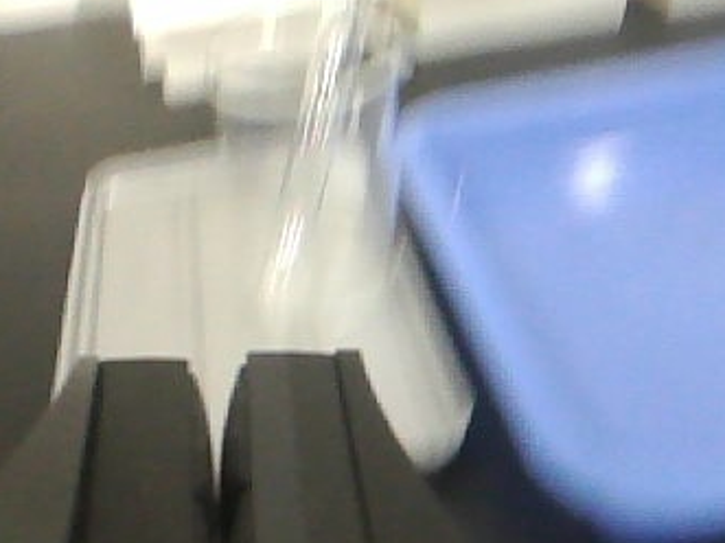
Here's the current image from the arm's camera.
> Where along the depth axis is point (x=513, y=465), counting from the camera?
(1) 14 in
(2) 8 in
(1) 14 in
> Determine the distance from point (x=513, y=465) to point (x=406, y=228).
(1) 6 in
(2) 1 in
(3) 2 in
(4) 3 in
(1) 6 in
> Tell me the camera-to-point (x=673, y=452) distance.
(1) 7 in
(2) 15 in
(2) 15 in
